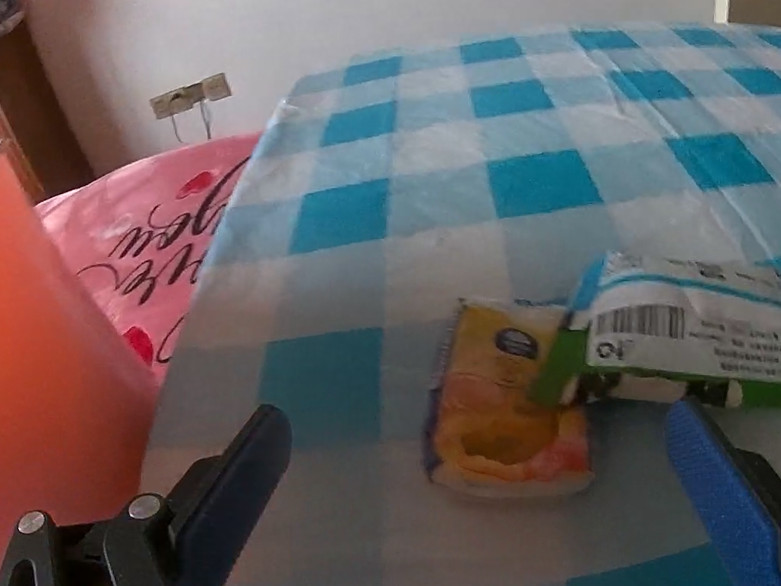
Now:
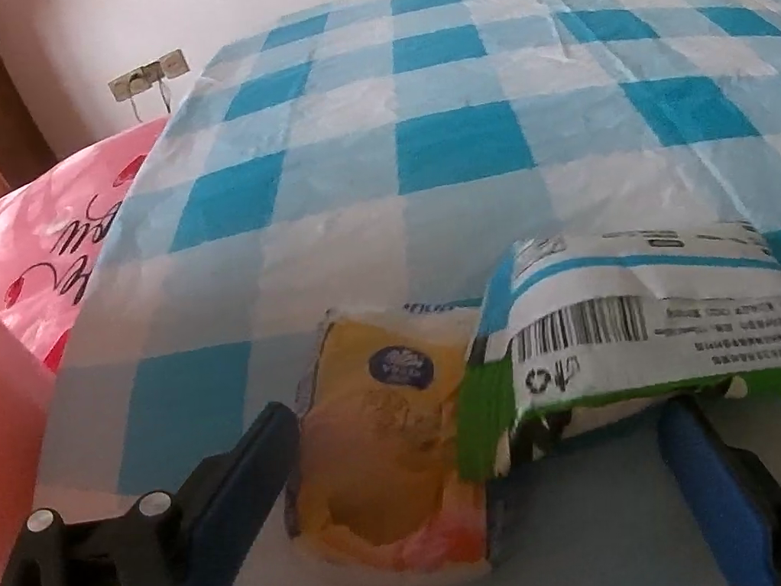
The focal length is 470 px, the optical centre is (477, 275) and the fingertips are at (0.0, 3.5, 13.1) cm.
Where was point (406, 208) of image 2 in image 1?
[504, 231]
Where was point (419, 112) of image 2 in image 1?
[504, 154]
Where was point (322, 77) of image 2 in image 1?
[408, 116]
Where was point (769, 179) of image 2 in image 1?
out of view
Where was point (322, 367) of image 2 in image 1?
[458, 340]
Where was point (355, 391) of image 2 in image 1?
[485, 357]
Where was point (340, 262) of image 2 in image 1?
[454, 270]
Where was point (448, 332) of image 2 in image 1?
[546, 321]
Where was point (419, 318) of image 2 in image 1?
[527, 309]
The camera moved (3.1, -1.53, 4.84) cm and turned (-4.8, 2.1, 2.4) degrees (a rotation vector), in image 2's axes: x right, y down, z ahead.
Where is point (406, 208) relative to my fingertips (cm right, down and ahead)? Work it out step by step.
Same point in image 1: (504, 231)
Lens distortion: small
Corrected for the turn = (504, 231) rotated by (4.8, -2.1, -2.4) degrees = (484, 190)
Shift in x = 484 - 406 = 78 px
Pixels from centre = 484 - 477 = 7 px
Depth = (focal length × move right - pixels from centre × move ahead) / shift = (470 × 3.1 - 7 × 4.84) / 78 = (1457 - 33.88) / 78 = 1423.12 / 78 = 18.2 cm
Right of the camera = (x - centre x) × depth / focal length = (406 - 477) × 18.2 / 470 = -2.7 cm
Down from the camera = (y - centre y) × depth / focal length = (208 - 275) × 18.2 / 470 = -2.6 cm
From the fingertips = (right, down, depth) - fingertips = (-2.7, -2.6, 18.2) - (0.0, 3.5, 13.1) = (-2.7, -6.1, 5.1) cm
Between the fingers? no
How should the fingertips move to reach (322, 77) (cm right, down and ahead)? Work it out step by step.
Same point in image 1: (408, 116)
Lens distortion: too large to triangulate
Estimated depth ≈ 26.7 cm
Right of the camera ≈ -9.8 cm
Down from the camera ≈ -12.5 cm
From the fingertips = (right, down, depth) - fingertips = (-9.8, -12.5, 26.7) - (0.0, 3.5, 13.1) = (-9.8, -16.0, 13.6) cm
Between the fingers? no
